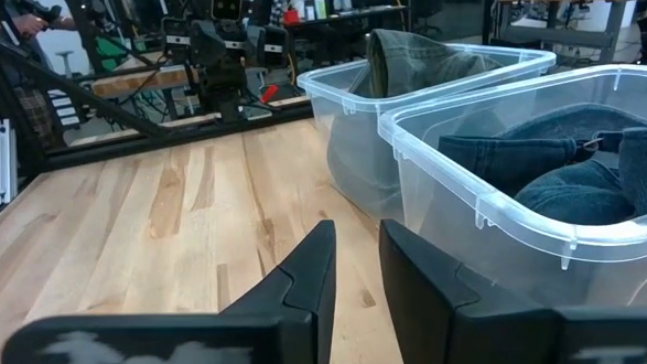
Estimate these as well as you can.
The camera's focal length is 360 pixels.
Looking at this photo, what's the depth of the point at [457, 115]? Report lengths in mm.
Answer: About 287 millimeters.
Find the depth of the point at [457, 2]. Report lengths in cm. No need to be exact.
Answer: Roughly 446 centimeters from the viewpoint.
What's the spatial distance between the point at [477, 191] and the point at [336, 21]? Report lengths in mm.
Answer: I get 4822 millimeters.
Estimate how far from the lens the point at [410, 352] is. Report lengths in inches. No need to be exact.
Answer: Around 3 inches.
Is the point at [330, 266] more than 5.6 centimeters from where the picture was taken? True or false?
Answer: True.
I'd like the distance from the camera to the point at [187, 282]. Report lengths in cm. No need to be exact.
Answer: I'd estimate 36 centimeters.
